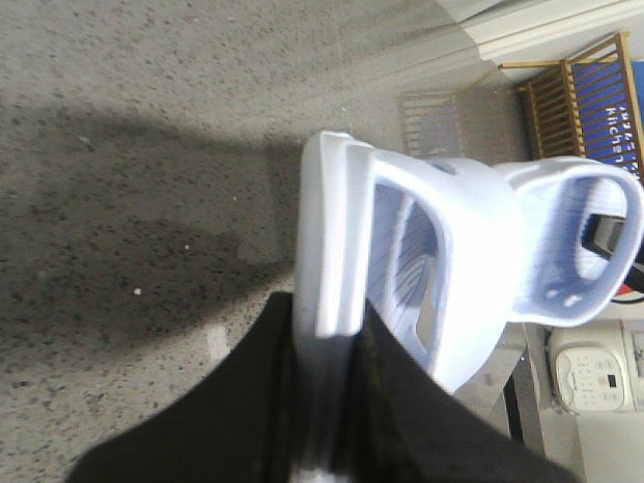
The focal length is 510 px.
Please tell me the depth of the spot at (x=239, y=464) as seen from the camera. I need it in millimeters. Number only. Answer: 58
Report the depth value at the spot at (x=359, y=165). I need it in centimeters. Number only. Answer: 12.0
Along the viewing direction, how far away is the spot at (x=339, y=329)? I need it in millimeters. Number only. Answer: 102
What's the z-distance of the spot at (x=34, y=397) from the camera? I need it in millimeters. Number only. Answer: 196
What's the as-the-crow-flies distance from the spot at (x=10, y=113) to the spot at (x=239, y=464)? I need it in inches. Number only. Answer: 7.7
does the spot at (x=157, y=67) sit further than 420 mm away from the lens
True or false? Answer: false
